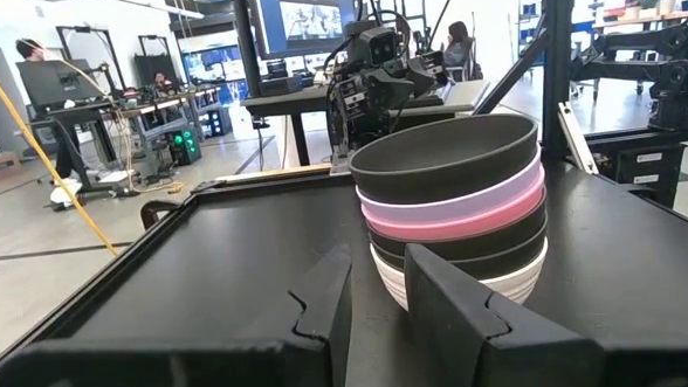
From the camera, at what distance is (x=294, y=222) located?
0.62 meters

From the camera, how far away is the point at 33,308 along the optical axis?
6.806 ft

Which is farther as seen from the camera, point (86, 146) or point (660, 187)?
point (86, 146)

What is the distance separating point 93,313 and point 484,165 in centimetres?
47.2

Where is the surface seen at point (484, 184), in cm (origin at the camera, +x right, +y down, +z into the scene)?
(9.3, -0.6, 25.0)

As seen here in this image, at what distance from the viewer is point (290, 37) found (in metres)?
1.26

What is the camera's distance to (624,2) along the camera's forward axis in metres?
3.75

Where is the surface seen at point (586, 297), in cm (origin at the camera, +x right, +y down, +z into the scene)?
(22.9, 9.8, 35.3)

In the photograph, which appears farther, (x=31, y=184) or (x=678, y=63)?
(x=31, y=184)

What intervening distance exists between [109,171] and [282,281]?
14.497 feet

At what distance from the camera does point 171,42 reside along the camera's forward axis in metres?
5.26

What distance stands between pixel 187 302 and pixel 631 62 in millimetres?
914

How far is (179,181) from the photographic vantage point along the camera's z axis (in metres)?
3.91

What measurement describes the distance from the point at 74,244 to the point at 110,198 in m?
1.15

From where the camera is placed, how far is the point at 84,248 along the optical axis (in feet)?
9.05

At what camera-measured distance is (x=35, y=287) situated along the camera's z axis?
230.6 cm

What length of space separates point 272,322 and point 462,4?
4.60 metres

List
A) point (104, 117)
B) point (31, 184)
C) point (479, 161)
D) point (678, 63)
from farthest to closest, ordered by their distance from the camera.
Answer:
1. point (31, 184)
2. point (104, 117)
3. point (678, 63)
4. point (479, 161)

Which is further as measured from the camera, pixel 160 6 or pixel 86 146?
pixel 160 6

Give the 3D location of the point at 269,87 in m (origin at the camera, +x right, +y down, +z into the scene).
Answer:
(-0.254, -0.364, 1.298)

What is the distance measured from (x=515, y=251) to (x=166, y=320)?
1.201 feet

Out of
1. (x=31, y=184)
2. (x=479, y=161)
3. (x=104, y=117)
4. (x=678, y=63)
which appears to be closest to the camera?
(x=479, y=161)

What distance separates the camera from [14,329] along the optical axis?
1918 millimetres
